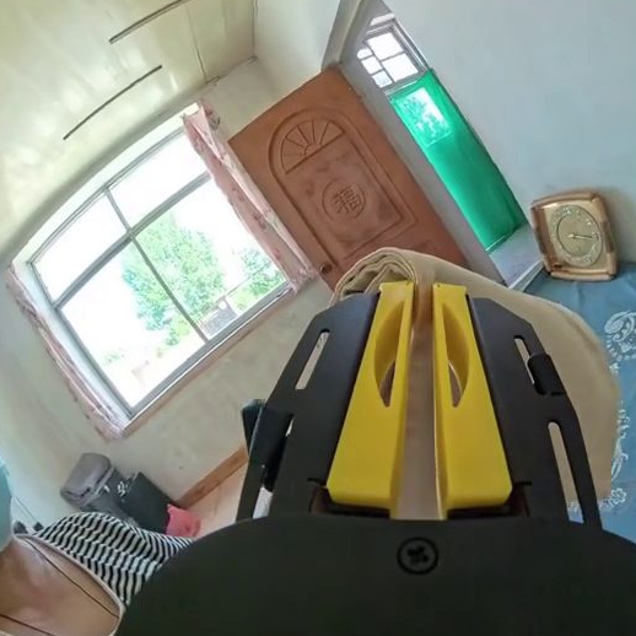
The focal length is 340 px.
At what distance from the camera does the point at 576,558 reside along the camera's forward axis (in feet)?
0.122

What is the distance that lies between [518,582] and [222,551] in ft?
0.157

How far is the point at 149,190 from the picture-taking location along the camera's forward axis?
12.871ft

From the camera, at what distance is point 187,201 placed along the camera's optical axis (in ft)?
12.955

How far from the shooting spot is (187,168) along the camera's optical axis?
12.869 feet

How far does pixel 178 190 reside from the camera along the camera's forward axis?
394.3 centimetres

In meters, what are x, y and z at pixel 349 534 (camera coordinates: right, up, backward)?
(0.003, -0.036, -0.051)

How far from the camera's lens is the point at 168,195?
3949 millimetres

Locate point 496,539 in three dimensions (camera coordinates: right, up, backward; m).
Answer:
(0.026, -0.037, -0.044)

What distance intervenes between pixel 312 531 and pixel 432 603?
0.022m

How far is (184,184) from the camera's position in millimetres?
3943

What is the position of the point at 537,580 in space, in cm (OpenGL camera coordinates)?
(3.0, -4.2, -3.7)

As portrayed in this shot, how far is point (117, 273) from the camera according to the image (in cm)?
390.7

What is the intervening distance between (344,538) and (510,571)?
0.089ft

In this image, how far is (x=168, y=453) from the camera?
4.131 m

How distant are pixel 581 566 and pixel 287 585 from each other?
0.154ft
